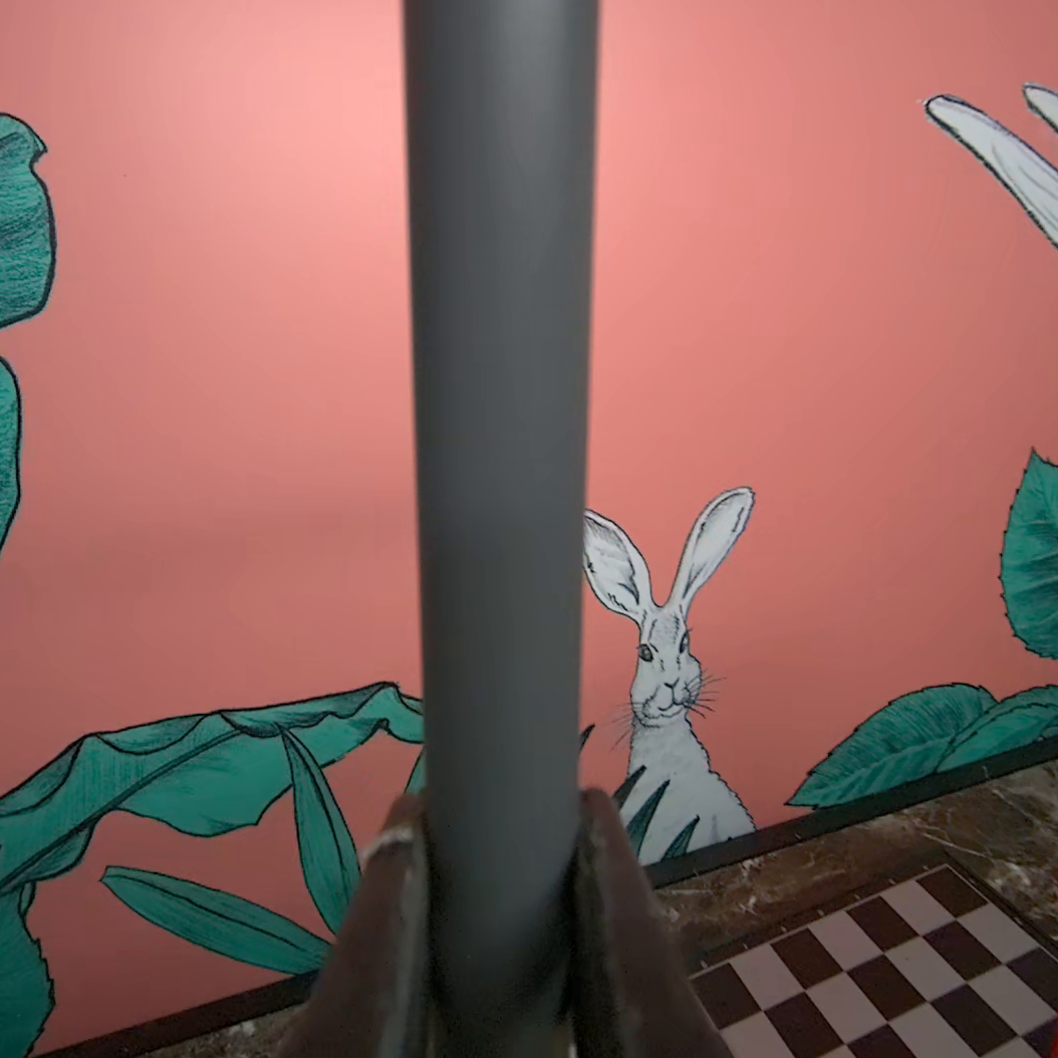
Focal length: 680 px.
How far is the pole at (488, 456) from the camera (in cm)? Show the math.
Real size ≈ 1.7 cm
Endpoints: (416, 456), (586, 456)
Size in the image = 586 − 416 = 170 px
Distance = focal length × real size / size in the image = 680 × 1.7 / 170 = 6.8 cm
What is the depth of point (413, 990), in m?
0.071
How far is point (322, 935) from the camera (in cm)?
50.4
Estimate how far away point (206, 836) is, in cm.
46.6
